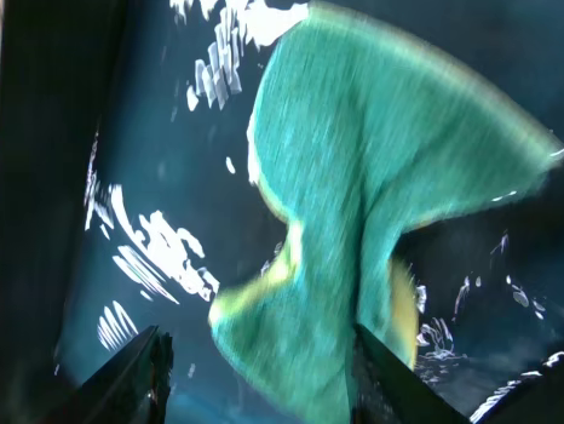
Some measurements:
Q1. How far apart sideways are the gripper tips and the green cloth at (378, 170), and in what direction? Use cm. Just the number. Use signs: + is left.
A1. -2.9

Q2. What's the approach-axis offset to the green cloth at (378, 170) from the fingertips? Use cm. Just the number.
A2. 1.6

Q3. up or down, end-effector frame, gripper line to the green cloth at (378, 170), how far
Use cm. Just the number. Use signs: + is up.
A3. +3.9

